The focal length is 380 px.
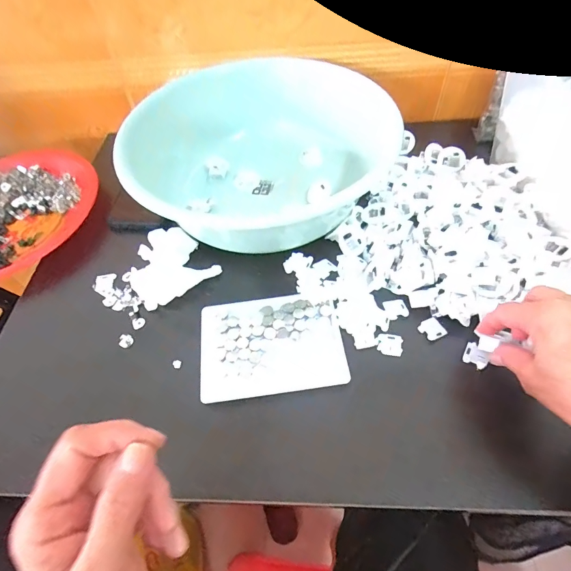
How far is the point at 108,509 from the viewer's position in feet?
0.58

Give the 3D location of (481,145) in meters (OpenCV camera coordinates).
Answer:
(0.270, -0.193, 0.525)

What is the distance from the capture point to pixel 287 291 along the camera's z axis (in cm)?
39.5

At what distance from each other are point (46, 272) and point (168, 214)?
158 mm

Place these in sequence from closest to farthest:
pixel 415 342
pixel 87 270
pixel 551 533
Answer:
pixel 415 342, pixel 87 270, pixel 551 533

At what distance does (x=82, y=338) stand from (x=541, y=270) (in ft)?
1.47

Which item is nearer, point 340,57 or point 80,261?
point 80,261

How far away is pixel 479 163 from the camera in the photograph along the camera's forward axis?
0.44 meters

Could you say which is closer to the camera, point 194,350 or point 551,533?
point 194,350

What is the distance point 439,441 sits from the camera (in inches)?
13.27

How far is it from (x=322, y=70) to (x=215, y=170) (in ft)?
0.58

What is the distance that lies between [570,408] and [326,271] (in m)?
0.24

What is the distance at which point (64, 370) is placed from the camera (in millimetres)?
366

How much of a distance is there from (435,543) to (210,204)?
44.6cm

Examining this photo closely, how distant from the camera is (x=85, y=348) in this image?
0.38m

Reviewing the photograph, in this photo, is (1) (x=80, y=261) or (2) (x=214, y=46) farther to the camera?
(2) (x=214, y=46)

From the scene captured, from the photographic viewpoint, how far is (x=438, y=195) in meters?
0.42

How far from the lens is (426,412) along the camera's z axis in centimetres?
34.0

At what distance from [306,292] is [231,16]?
373 mm

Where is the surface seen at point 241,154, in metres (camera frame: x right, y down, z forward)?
(-0.058, -0.173, 0.501)

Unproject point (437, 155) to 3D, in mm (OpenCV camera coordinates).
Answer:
(195, -167, 487)

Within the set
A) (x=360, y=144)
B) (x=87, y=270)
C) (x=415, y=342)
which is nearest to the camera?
(x=415, y=342)

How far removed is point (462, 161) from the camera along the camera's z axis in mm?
482
